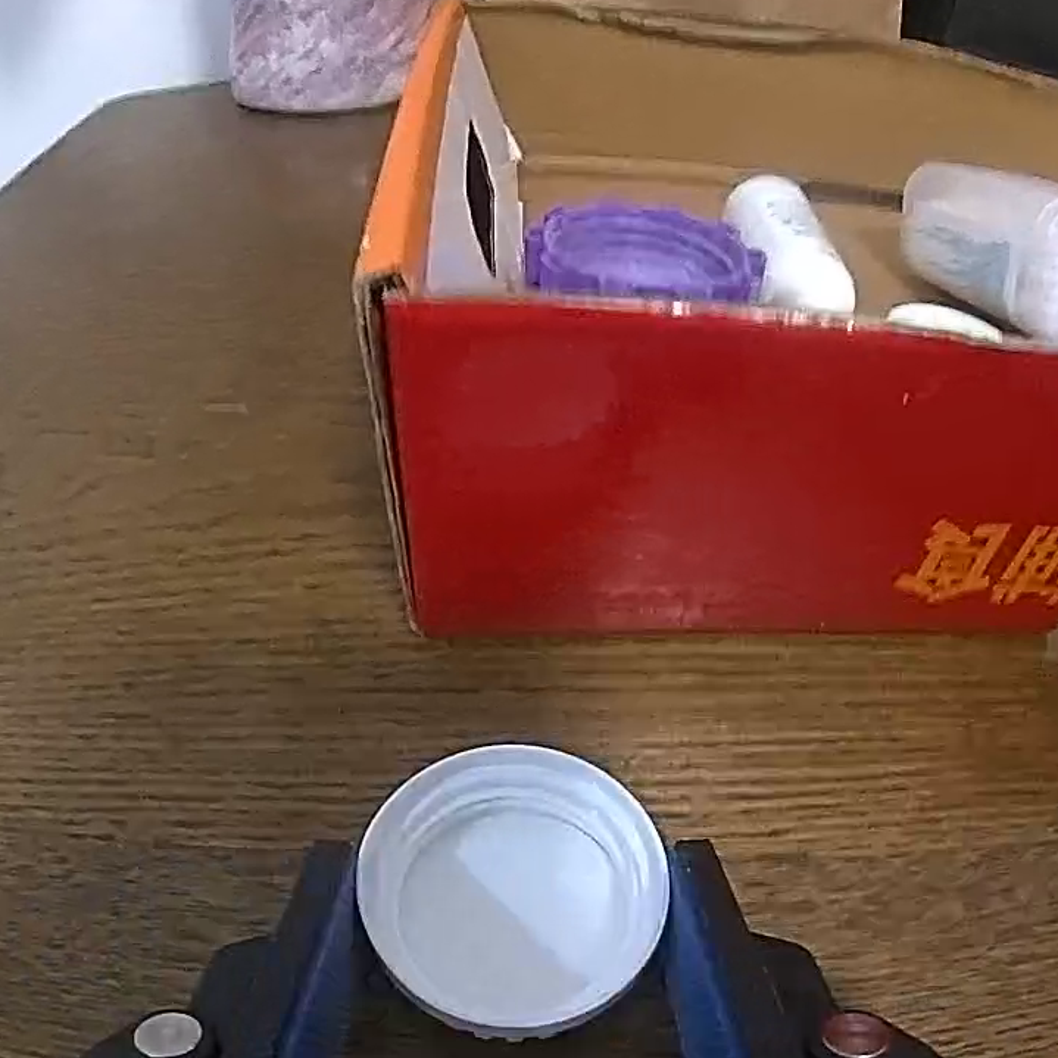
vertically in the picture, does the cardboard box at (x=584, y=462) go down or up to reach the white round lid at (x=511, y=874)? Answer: Down.
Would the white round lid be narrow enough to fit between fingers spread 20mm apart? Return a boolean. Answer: False
